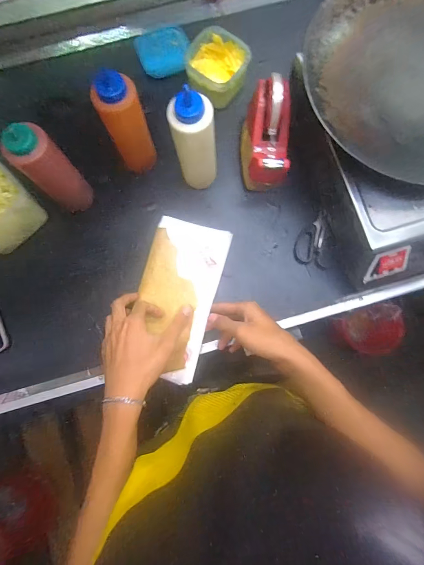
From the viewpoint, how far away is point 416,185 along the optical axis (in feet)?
1.395

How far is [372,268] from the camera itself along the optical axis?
1.510 ft

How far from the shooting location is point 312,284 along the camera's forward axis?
0.536m

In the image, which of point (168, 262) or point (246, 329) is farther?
point (168, 262)

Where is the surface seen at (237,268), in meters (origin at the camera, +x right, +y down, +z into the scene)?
(0.046, -0.026, 0.558)

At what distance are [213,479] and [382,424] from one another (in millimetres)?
224

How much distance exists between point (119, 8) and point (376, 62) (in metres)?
0.534

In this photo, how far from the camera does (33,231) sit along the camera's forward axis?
56.1cm

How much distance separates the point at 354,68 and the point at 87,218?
19.46 inches

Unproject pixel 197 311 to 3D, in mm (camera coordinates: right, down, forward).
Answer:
(-24, 48, 523)

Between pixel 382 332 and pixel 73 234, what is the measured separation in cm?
116.3

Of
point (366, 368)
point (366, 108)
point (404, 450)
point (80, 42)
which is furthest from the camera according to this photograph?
point (366, 368)

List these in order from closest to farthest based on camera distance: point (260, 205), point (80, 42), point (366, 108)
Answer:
point (366, 108), point (260, 205), point (80, 42)

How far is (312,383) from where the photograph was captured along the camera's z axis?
41.3 cm

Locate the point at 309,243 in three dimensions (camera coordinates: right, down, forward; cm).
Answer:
(17.1, -6.8, 55.0)

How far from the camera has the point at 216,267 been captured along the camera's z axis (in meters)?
0.539

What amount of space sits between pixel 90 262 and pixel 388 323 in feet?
3.714

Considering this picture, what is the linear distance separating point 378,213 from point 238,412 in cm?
33.5

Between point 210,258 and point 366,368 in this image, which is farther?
point 366,368

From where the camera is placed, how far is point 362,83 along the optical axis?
0.439m

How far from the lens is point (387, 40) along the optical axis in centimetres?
45.0

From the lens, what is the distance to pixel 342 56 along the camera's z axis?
44.1 centimetres

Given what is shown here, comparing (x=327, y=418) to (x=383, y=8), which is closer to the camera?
(x=327, y=418)
